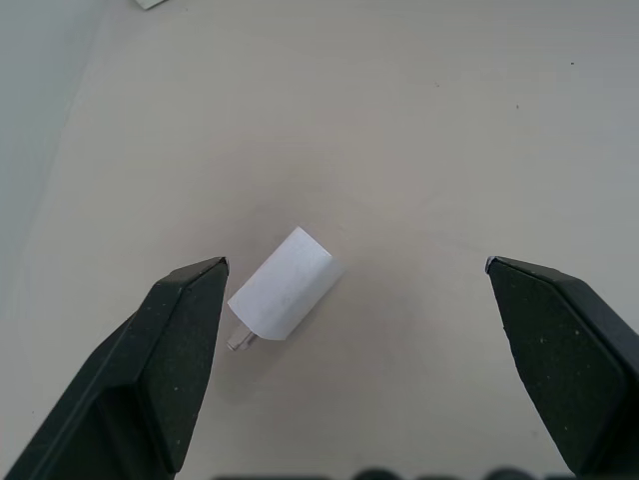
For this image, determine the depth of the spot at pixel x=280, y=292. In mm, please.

about 148 mm

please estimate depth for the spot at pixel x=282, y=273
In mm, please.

about 150 mm

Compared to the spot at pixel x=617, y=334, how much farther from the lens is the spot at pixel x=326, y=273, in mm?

about 95 mm

